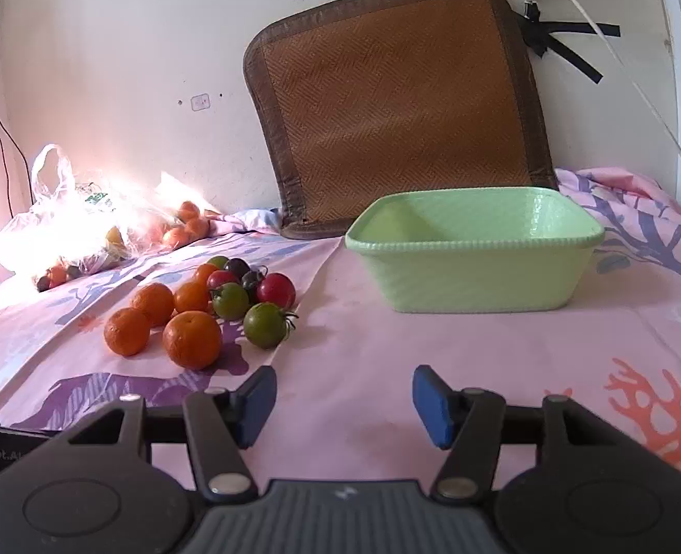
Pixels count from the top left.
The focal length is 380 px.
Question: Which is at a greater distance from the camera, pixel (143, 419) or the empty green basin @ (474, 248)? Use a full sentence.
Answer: Of pixel (143, 419) and the empty green basin @ (474, 248), the one sitting further away is the empty green basin @ (474, 248).

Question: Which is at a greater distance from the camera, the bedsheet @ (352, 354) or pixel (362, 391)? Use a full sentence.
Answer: Of the bedsheet @ (352, 354) and pixel (362, 391), the one sitting further away is the bedsheet @ (352, 354).

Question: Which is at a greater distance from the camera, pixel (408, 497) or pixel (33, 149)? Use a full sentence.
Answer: Of pixel (408, 497) and pixel (33, 149), the one sitting further away is pixel (33, 149).

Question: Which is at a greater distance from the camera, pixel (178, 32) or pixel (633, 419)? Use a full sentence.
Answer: Of pixel (178, 32) and pixel (633, 419), the one sitting further away is pixel (178, 32).

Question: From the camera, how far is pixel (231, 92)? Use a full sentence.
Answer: The distance between the lens and pixel (231, 92) is 52.6 centimeters.

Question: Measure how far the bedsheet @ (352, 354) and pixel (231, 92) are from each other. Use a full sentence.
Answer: Pixel (231, 92) lies at a distance from the bedsheet @ (352, 354) of about 47.9 centimeters.

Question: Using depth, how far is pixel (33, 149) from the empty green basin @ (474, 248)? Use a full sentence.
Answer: The estimated distance from the empty green basin @ (474, 248) to pixel (33, 149) is 92.3 centimeters.

